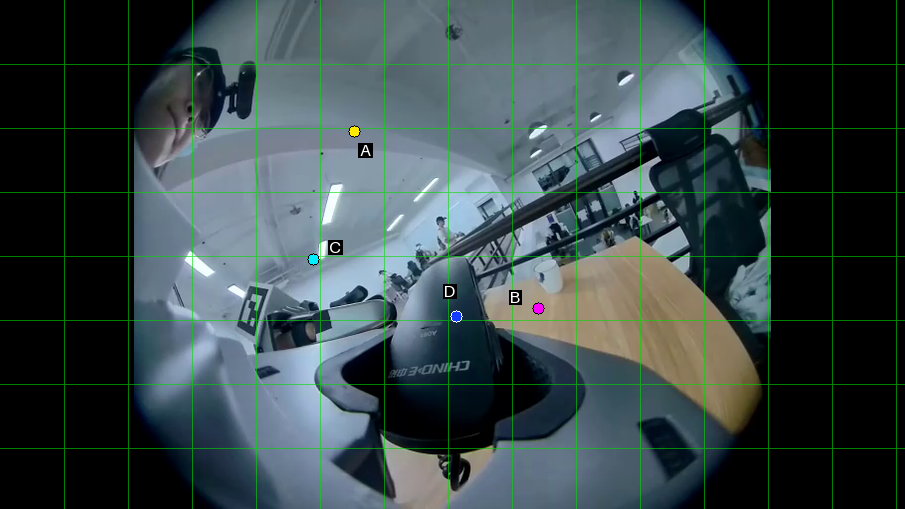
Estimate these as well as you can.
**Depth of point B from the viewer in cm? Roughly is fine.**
Point B sits about 41 cm away.

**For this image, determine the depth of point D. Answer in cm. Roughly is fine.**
Somewhere near 8 cm.

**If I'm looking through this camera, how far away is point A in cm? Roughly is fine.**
85 cm or so.

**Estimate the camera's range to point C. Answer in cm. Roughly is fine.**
Estimated at 406 cm.

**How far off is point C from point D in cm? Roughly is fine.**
Roughly 609 cm in a straight line.

